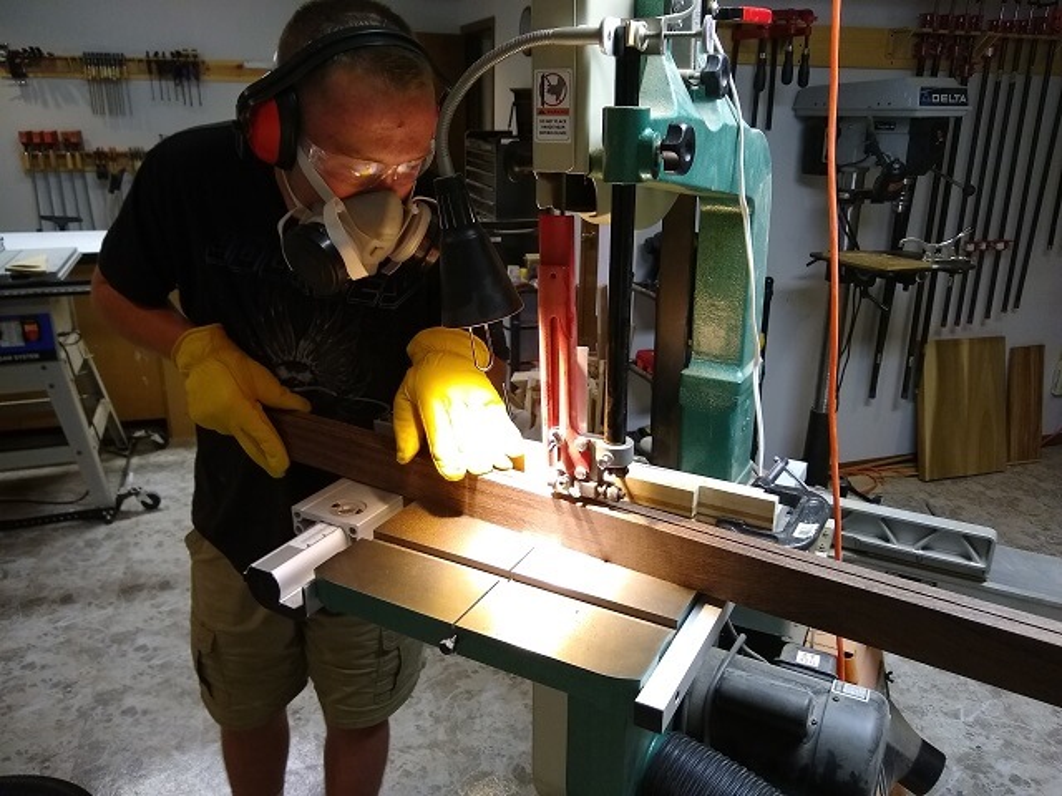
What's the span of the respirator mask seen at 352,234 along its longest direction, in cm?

roughly 18 centimetres

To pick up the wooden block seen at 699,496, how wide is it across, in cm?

roughly 5 centimetres

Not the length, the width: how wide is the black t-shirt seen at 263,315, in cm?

roughly 50 centimetres

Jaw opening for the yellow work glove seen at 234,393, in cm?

roughly 11 centimetres

